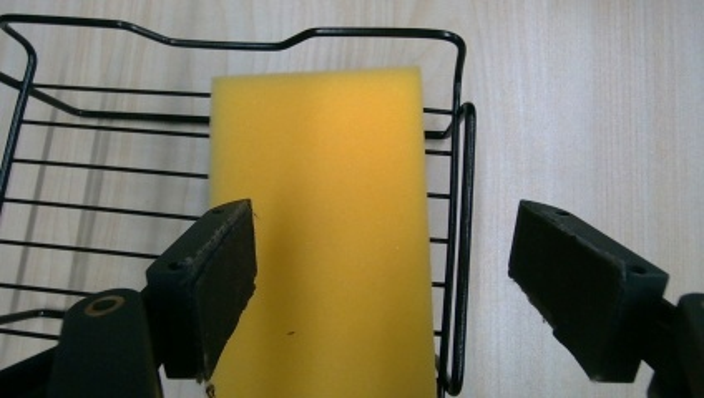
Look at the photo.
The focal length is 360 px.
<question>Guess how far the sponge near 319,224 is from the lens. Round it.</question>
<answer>~11 centimetres</answer>
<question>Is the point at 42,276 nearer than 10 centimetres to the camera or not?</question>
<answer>No</answer>
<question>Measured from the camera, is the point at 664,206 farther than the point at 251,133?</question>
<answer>Yes</answer>
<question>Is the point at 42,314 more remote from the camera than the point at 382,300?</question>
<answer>Yes</answer>
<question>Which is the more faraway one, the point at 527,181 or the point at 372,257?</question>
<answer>The point at 527,181</answer>
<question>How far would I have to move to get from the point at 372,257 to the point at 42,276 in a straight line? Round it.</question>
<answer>~18 centimetres</answer>
